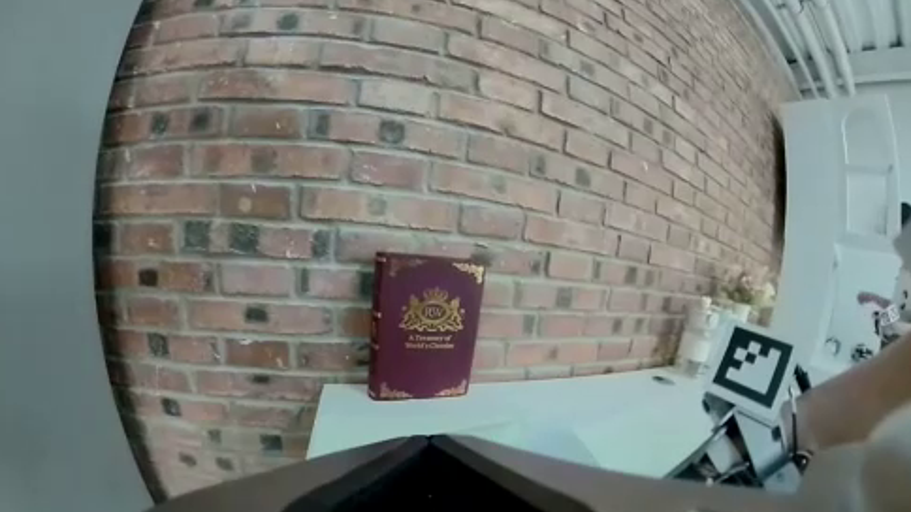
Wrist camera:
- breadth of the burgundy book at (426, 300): 15.6 centimeters
